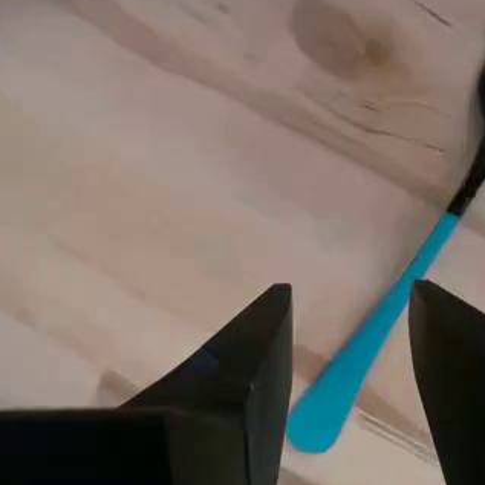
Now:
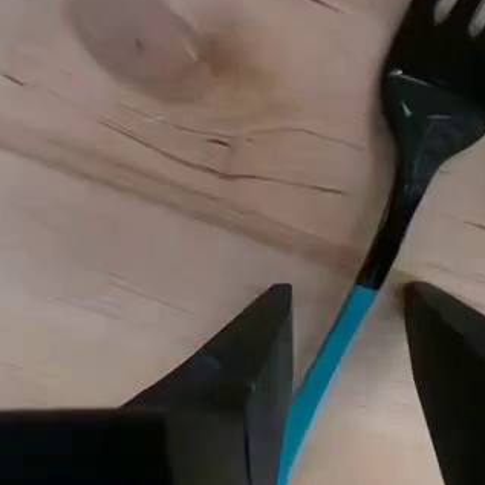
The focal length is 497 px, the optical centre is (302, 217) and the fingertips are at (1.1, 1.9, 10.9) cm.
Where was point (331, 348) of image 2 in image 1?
[419, 258]
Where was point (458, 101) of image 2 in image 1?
out of view
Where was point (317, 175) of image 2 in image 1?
[428, 136]
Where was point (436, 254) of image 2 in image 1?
out of view
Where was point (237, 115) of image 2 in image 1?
[383, 91]
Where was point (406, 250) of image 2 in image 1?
[481, 196]
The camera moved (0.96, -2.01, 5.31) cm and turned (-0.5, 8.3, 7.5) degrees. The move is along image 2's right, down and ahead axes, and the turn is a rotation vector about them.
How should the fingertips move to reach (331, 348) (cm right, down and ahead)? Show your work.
In image 1: (419, 258)
Lens distortion: small
Without the rotation = (419, 258) rotated by (0.5, -8.3, -7.5) degrees = (349, 242)
Shift in y = 242 - 348 = -106 px
Pixels from centre = 242 - 217 = 25 px
Depth = (focal length * move down - pixels from centre * move ahead) / shift = (497 * (-2.01) - 25 * 5.31) / (-106) = (-998.97 - 132.75) / (-106) = -1131.72 / (-106) = 10.7 cm
Right of the camera = (x - centre x) * depth / focal length = (331 - 302) * 10.7 / 497 = 0.6 cm
Down from the camera = (y - centre y) * depth / focal length = (348 - 217) * 10.7 / 497 = 2.8 cm
Offset = (right, down, depth) - fingertips = (0.6, 2.8, 10.7) - (1.1, 1.9, 10.9) = (-0.5, 0.9, -0.2) cm
Is that point where the fingertips would close? yes
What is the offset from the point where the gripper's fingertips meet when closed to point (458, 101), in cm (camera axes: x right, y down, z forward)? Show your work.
In image 1: out of view, so can't triangulate
Depth: about 9.4 cm
Right of the camera = (x - centre x) * depth / focal length = (458 - 302) * 9.4 / 497 = 3.0 cm
Down from the camera = (y - centre y) * depth / focal length = (101 - 217) * 9.4 / 497 = -2.2 cm
Offset = (right, down, depth) - fingertips = (3.0, -2.2, 9.4) - (1.1, 1.9, 10.9) = (1.9, -4.1, -1.5) cm
Is that point where the fingertips would close? no
